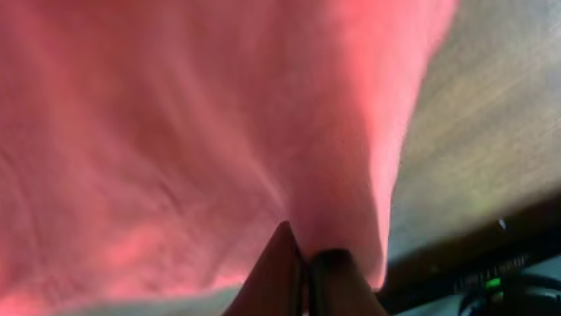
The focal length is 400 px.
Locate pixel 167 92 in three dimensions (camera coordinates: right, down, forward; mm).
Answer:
(-68, -39, 248)

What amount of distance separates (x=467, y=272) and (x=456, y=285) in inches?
0.43

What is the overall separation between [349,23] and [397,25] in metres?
0.023

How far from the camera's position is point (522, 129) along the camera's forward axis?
0.189m

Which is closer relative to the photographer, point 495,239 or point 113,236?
point 495,239

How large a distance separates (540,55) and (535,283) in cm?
12.7

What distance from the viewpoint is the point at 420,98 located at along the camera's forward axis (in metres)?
0.198

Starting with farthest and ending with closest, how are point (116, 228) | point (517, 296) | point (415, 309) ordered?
point (116, 228) → point (415, 309) → point (517, 296)

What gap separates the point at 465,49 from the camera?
0.182m

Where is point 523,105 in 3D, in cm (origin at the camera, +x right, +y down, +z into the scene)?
(11.6, -2.5, 18.3)

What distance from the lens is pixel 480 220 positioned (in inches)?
8.60

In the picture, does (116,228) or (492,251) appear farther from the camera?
(116,228)

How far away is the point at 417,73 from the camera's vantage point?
0.656ft

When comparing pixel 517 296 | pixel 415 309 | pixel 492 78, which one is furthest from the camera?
pixel 415 309

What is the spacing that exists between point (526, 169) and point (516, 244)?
0.164 ft

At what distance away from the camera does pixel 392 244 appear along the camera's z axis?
0.246 m

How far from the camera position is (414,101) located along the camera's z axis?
0.658 feet

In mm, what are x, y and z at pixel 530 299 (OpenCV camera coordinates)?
(141, 80, 211)

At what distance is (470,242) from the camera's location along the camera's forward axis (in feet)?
0.747

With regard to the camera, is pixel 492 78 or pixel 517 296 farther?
pixel 517 296

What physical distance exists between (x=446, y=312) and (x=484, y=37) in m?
0.169

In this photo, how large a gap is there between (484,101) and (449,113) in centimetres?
1.7

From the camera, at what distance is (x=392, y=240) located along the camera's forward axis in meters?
0.245
